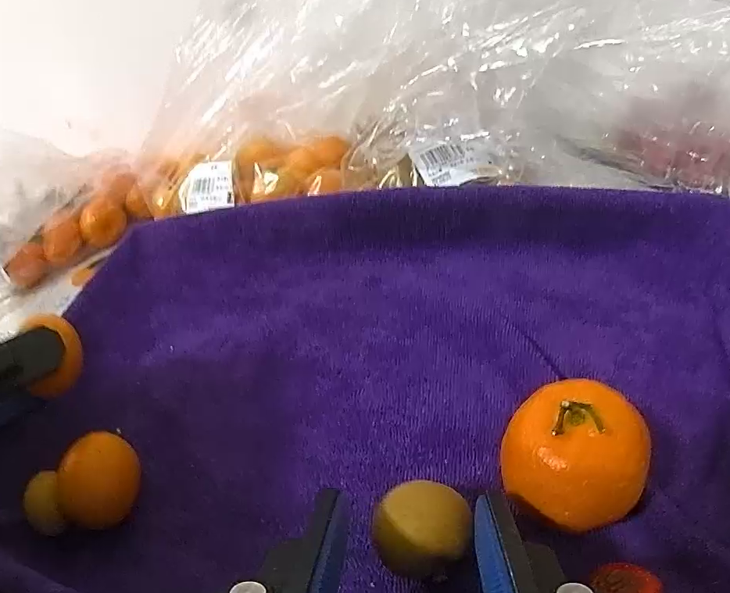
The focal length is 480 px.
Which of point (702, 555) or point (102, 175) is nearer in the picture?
point (702, 555)

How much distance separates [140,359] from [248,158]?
14.5cm

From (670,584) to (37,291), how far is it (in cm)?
42.6

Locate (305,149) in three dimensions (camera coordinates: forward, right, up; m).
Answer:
(0.298, -0.038, 0.095)

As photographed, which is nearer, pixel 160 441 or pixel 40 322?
pixel 40 322

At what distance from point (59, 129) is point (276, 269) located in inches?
14.16

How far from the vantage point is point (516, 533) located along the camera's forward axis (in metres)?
0.085

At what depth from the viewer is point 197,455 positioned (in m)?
0.167

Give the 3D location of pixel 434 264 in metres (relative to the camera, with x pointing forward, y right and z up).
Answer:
(0.224, 0.032, 0.015)

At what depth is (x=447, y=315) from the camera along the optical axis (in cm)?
19.7

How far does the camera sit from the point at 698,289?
178 millimetres

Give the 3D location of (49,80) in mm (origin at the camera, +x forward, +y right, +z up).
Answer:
(373, -316, 230)

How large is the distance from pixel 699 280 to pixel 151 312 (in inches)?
10.51

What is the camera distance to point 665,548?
10.3cm

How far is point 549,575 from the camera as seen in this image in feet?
0.241

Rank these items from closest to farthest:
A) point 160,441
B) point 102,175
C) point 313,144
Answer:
1. point 160,441
2. point 313,144
3. point 102,175

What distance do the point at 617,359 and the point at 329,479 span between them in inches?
4.49

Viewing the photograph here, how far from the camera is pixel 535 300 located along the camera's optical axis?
195mm

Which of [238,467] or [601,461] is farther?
[238,467]

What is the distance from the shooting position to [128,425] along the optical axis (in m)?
0.186

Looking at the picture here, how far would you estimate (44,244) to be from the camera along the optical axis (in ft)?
1.096

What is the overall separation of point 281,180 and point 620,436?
23.7 cm

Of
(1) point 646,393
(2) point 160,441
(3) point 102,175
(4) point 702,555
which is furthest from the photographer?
(3) point 102,175
